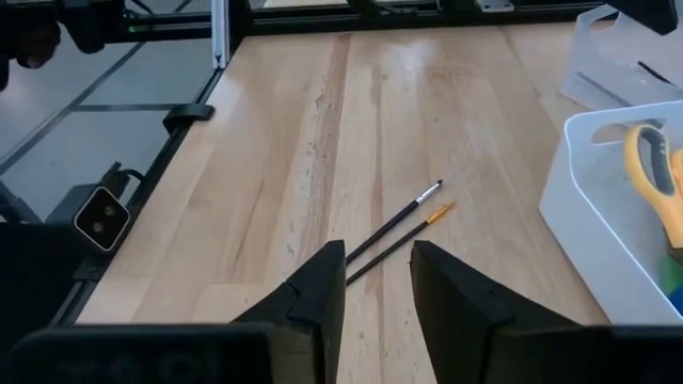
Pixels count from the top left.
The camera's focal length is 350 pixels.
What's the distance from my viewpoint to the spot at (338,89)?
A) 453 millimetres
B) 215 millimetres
A)
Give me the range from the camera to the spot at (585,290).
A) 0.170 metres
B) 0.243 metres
B)
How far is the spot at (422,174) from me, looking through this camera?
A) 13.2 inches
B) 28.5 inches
A)
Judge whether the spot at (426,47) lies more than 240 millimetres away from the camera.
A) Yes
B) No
A)
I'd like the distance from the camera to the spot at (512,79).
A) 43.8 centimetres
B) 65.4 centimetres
A)
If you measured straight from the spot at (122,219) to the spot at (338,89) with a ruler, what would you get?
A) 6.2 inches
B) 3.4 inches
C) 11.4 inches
C)
